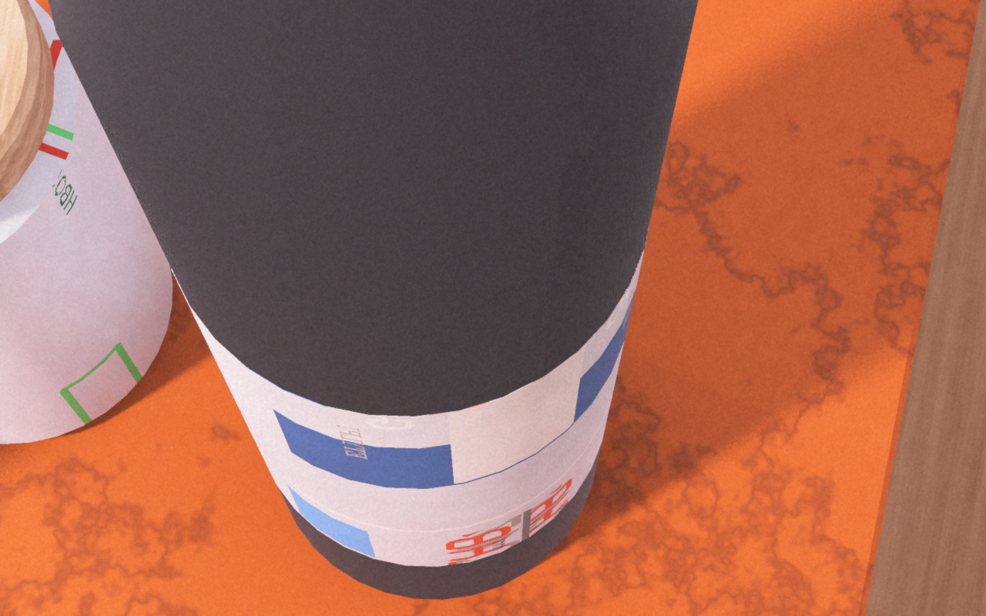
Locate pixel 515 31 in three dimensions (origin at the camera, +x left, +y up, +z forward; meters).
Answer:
(-0.003, 0.032, 0.177)

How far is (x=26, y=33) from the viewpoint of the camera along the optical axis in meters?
0.316

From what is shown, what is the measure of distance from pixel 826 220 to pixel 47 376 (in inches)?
8.63

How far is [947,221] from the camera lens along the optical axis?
3.839 feet

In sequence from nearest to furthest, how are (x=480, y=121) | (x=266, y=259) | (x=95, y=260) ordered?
(x=480, y=121) → (x=266, y=259) → (x=95, y=260)

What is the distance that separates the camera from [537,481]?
1.071 ft

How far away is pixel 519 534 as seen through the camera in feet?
1.188

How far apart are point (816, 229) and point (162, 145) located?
287 millimetres

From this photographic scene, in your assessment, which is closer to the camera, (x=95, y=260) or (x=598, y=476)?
(x=95, y=260)

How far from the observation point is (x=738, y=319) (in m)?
0.434

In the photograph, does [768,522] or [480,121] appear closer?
[480,121]

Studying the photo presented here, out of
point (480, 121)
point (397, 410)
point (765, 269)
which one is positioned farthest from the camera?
point (765, 269)

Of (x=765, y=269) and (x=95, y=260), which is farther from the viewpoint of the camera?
(x=765, y=269)

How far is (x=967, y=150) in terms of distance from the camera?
3.913ft

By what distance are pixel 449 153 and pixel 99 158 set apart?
187 millimetres

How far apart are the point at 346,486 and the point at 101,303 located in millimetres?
99

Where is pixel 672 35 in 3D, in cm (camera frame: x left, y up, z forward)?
(-2.3, 3.4, 19.6)

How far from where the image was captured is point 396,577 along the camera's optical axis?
0.383 meters

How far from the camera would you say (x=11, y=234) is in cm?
32.1

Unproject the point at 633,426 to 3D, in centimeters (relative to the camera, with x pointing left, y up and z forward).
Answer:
(-3.8, -3.2, 42.2)

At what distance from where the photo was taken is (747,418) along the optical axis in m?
0.423

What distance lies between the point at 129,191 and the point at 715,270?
6.45 inches

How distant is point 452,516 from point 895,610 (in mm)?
805
